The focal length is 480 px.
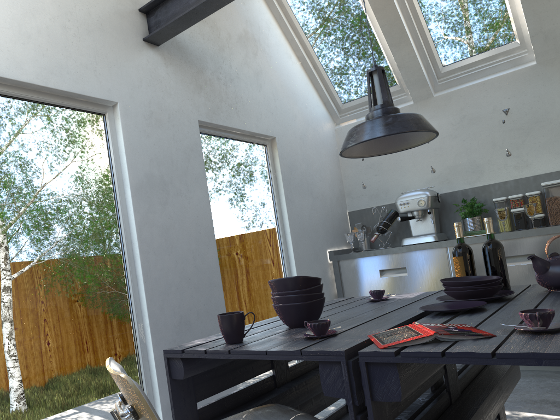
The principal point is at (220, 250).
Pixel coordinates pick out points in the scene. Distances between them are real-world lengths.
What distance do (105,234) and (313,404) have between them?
149 cm

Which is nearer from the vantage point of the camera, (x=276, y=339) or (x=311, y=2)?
(x=276, y=339)

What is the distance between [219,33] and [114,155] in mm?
1545

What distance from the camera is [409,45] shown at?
408 centimetres

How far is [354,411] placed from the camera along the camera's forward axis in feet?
4.46

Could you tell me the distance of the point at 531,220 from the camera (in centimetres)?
382

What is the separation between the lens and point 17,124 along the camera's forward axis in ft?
7.95

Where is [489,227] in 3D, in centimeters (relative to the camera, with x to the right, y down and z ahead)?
(124, -11, 222)

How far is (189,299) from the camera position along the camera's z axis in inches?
120

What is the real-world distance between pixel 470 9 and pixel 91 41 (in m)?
3.08

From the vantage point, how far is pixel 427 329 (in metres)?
1.36

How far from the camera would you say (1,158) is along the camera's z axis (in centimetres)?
234

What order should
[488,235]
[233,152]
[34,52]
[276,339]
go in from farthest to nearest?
1. [233,152]
2. [34,52]
3. [488,235]
4. [276,339]

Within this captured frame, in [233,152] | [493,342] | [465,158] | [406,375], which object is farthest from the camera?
[465,158]

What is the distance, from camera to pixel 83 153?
270 centimetres

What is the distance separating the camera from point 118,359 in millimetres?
2693

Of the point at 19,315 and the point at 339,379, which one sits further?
the point at 19,315

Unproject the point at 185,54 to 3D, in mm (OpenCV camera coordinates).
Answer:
(-232, -1376, 3352)

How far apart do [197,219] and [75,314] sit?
3.53 feet

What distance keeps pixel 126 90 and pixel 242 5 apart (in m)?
1.73

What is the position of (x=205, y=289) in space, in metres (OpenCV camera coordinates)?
(-0.11, 0.25, 3.18)

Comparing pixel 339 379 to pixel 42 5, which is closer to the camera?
pixel 339 379

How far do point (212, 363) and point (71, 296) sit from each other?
983 millimetres
